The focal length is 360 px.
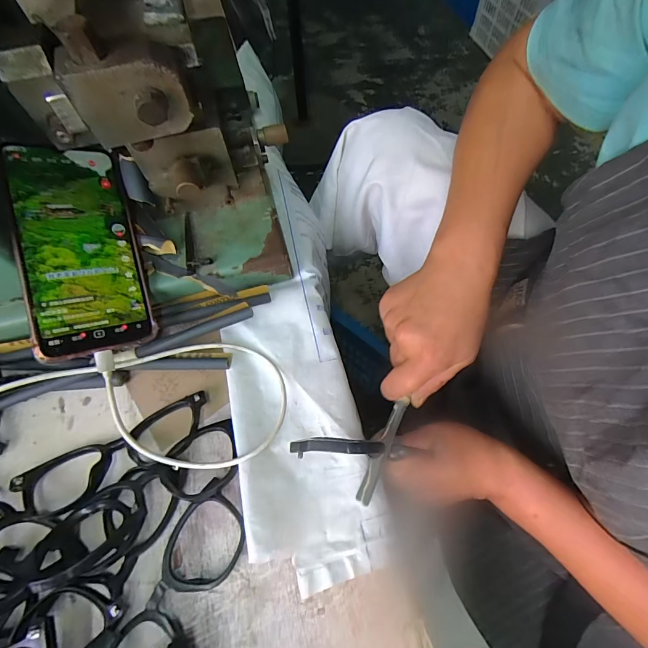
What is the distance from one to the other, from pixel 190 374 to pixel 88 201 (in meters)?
0.161

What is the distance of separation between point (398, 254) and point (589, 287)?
229 millimetres

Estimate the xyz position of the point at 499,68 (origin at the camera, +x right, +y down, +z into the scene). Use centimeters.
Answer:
(14.1, -20.6, 26.9)

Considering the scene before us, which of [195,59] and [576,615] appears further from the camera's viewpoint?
[576,615]

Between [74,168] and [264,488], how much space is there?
0.930 ft

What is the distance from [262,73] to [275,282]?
0.374 meters

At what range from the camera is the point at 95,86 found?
200mm

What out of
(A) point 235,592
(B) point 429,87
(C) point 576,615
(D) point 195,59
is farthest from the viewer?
(B) point 429,87

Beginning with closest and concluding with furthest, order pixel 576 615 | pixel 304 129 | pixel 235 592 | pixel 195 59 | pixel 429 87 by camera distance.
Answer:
pixel 195 59
pixel 235 592
pixel 576 615
pixel 304 129
pixel 429 87

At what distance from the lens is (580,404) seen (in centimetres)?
21.4

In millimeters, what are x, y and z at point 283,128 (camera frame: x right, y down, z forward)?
(-38, -185, 329)

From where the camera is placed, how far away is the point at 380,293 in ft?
3.885

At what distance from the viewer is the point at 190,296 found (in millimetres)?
331

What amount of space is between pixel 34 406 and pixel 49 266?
0.417 ft

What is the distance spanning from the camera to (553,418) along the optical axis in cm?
24.7

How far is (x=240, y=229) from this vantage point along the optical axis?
331mm

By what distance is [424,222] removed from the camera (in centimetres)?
38.3

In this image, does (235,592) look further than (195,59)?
Yes

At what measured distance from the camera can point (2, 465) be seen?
0.980 ft

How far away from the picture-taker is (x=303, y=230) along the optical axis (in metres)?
0.385

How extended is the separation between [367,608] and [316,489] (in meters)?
0.077

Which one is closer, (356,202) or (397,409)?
(397,409)

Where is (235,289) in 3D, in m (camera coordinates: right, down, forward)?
(-0.081, -0.034, 0.338)
